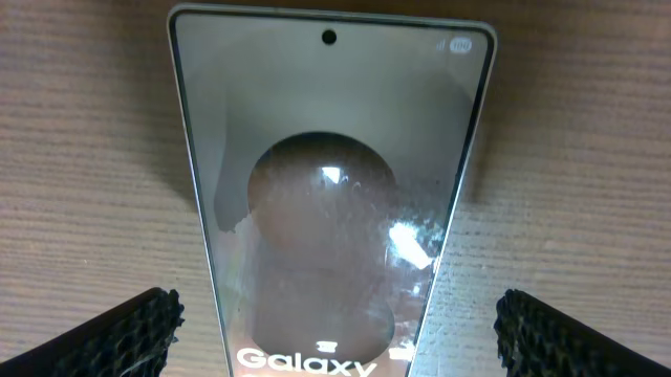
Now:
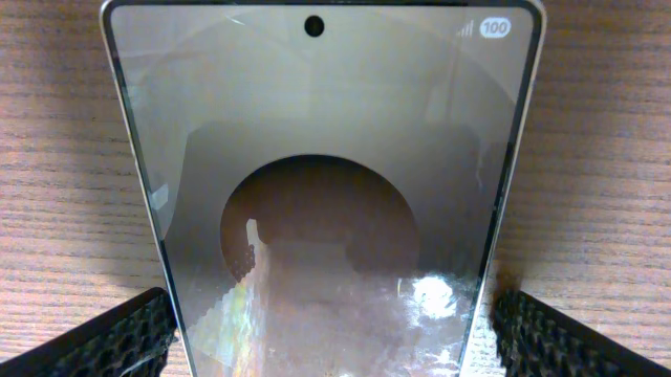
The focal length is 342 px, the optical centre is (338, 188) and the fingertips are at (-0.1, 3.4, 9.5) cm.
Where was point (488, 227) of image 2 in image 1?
[451, 190]
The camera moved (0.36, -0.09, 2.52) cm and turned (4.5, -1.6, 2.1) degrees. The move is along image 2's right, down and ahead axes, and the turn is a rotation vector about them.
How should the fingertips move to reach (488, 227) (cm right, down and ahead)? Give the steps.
Same point in image 1: (451, 190)
Lens distortion: small
With the camera's turn undone = (451, 190) rotated by (-4.5, 1.6, -2.1) degrees = (463, 213)
Shift in x = 463 − 488 = -25 px
Pixels from centre = 463 − 338 = 125 px
Depth = (focal length × move right − pixels from centre × move ahead) / shift = (342 × 0.36 − 125 × 2.52) / (-25) = (123.12 − 315) / (-25) = -191.88 / (-25) = 7.7 cm
Right of the camera = (x − centre x) × depth / focal length = (488 − 338) × 7.7 / 342 = 3.4 cm
Down from the camera = (y − centre y) × depth / focal length = (227 − 188) × 7.7 / 342 = 0.9 cm
From the fingertips = (right, down, depth) − fingertips = (3.4, 0.9, 7.7) − (-0.1, 3.4, 9.5) = (3.5, -2.5, -1.8) cm
Between the fingers? no
